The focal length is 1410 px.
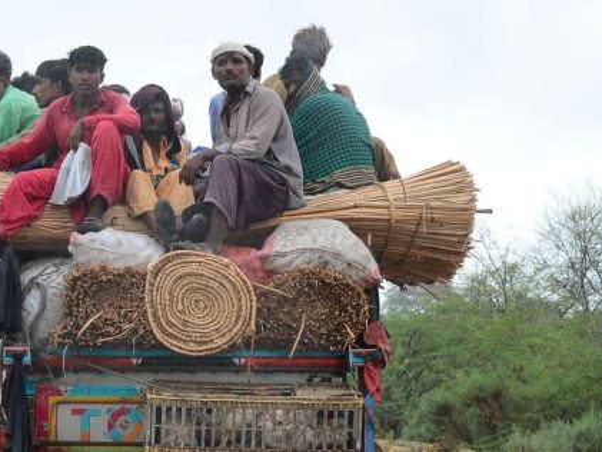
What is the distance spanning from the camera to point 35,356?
17.1 feet

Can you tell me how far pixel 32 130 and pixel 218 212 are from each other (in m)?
1.38

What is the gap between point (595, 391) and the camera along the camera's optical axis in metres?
13.0

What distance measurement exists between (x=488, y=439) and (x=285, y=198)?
8621 millimetres

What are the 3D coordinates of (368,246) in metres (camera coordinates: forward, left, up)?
(5.74, -0.27, -0.08)

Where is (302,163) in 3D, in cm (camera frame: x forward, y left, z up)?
(657, -1, 29)

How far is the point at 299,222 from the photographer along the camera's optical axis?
18.3 feet

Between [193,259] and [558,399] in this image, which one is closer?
[193,259]

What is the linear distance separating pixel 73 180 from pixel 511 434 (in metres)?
8.59

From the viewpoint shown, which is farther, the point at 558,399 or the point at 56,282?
the point at 558,399

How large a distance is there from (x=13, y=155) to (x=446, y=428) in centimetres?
879

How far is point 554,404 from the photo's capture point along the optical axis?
13.5 meters

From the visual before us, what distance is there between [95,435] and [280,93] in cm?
242

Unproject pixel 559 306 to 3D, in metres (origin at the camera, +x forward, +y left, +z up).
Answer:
(18.87, -3.39, -1.06)

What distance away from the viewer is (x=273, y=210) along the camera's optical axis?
574 centimetres

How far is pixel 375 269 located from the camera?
5.41 metres

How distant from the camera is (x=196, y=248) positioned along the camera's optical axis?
531cm

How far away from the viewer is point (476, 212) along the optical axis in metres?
6.00

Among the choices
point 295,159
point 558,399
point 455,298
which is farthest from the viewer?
point 455,298

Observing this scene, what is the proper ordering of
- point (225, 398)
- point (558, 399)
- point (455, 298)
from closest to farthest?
point (225, 398) < point (558, 399) < point (455, 298)

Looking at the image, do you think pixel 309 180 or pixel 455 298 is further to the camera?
pixel 455 298

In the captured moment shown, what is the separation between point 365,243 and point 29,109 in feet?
6.90

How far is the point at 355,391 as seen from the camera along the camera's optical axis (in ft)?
17.3
